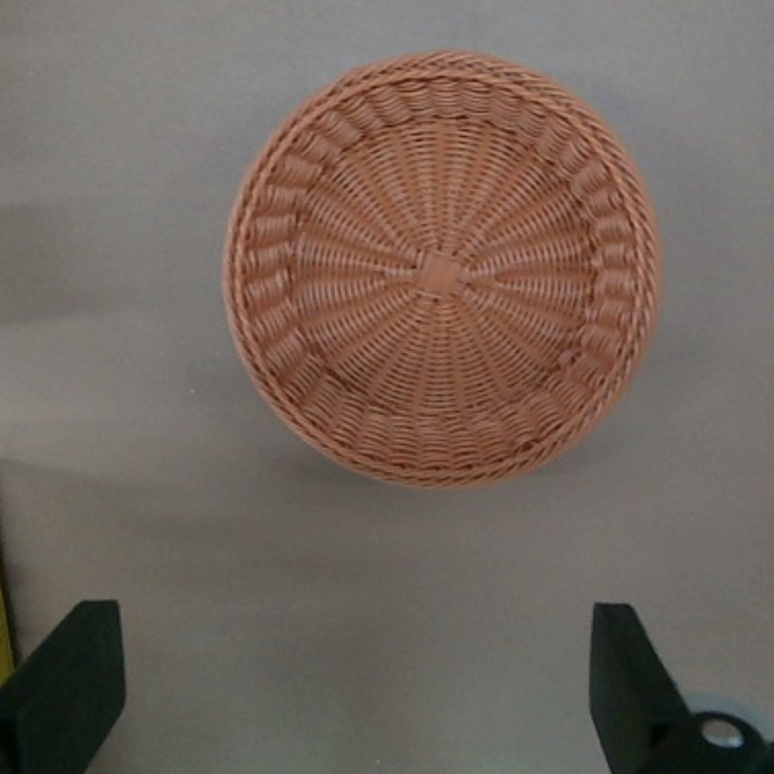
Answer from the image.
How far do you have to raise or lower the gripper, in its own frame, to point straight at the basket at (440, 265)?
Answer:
5.0 cm up
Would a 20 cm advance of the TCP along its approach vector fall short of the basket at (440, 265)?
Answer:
yes
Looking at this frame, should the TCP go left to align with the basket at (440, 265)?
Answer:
no
